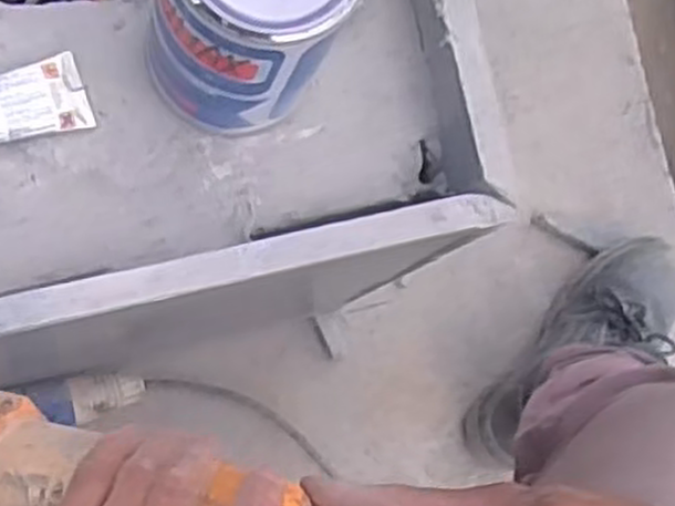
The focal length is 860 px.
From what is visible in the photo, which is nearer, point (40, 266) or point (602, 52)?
point (40, 266)

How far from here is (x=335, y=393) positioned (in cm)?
94.3

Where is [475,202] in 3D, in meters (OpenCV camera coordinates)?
(0.077, -0.027, 0.530)

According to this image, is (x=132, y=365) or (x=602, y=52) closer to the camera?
(x=132, y=365)

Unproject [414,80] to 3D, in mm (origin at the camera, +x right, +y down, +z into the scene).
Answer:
(45, -105, 577)

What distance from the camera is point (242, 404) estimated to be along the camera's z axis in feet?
2.94

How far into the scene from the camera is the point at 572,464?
53.6cm

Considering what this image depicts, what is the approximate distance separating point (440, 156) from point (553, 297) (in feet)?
1.56

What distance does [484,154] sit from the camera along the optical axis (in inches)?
21.04

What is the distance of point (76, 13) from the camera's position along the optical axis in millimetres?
530

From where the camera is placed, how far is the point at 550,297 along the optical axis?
1013mm

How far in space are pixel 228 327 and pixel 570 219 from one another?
1.349 feet

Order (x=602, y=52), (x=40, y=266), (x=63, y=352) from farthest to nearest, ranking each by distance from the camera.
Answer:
(x=602, y=52)
(x=63, y=352)
(x=40, y=266)

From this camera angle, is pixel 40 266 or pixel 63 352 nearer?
pixel 40 266

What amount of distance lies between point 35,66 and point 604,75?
0.76 m

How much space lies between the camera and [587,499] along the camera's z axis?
33.1cm

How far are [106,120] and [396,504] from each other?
294 mm

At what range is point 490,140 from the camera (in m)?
0.54

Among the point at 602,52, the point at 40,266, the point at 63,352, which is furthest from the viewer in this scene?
the point at 602,52

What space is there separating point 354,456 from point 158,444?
23.41 inches

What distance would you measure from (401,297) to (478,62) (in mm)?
456

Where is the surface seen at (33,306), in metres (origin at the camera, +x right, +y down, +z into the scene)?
(-0.165, 0.028, 0.451)

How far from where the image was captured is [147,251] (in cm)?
51.5
